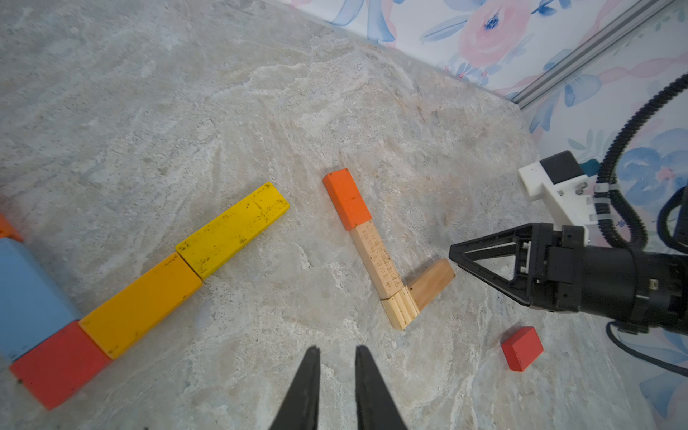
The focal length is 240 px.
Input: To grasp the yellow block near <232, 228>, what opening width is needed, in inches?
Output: Around 1.2 inches.
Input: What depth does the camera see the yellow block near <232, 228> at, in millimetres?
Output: Around 194 millimetres.
